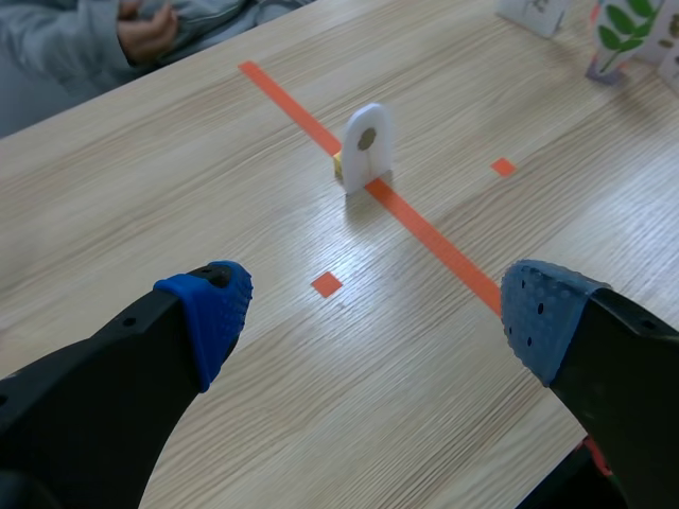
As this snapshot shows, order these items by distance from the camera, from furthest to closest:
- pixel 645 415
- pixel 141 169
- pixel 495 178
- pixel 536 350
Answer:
1. pixel 141 169
2. pixel 495 178
3. pixel 536 350
4. pixel 645 415

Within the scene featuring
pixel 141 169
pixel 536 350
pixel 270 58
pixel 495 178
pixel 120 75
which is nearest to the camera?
pixel 536 350

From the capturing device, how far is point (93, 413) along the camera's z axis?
0.071 m

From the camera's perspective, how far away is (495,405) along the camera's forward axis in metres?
0.299

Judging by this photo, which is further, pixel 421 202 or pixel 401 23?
pixel 401 23

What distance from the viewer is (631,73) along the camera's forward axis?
1.586 feet

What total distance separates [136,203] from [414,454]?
1.138 feet

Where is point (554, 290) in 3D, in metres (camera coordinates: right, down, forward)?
(0.050, 0.006, 0.097)

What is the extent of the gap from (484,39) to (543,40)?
0.243 feet

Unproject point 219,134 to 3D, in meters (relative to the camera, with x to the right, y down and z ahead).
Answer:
(-0.139, -0.145, 0.463)

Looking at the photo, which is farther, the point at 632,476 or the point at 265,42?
the point at 265,42

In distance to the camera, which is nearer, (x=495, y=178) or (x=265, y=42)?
(x=495, y=178)

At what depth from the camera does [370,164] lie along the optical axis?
397 millimetres

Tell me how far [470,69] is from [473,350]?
0.357 meters

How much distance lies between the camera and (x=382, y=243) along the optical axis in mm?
377

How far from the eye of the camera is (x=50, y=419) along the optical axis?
6.2 cm

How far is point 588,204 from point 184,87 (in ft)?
1.546

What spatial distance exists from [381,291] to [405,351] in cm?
5.6

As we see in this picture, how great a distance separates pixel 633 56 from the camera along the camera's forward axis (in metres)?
0.499

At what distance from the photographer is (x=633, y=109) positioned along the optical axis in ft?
1.484

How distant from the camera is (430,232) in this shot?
381 millimetres

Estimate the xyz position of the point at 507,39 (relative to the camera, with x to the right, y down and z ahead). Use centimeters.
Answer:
(21.1, -28.9, 53.1)

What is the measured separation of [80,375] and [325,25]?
23.80 inches
